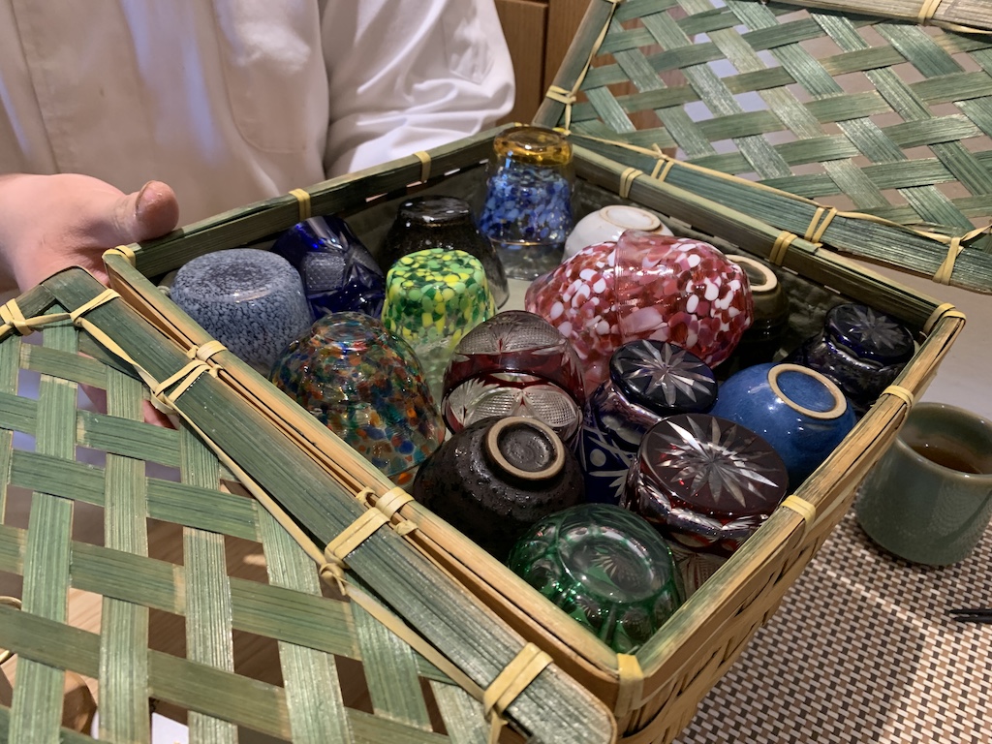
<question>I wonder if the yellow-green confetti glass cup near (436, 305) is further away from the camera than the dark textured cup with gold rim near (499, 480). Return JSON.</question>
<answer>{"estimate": true}</answer>
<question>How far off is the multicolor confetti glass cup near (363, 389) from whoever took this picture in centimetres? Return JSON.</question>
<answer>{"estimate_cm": 37.5}</answer>
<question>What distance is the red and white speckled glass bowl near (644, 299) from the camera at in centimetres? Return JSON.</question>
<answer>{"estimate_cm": 42.6}</answer>
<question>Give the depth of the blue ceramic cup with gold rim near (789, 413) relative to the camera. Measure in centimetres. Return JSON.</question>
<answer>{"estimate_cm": 37.3}</answer>
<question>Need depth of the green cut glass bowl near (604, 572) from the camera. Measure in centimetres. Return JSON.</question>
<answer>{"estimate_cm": 30.3}</answer>
